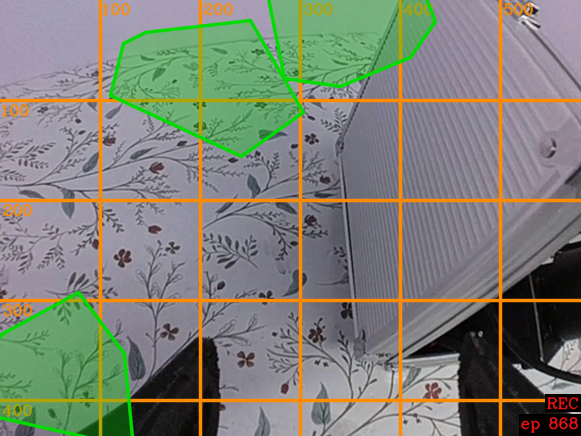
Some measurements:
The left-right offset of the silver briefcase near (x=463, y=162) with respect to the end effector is 2 inches to the right.
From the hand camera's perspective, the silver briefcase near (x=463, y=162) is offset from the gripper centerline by 1 inch up.
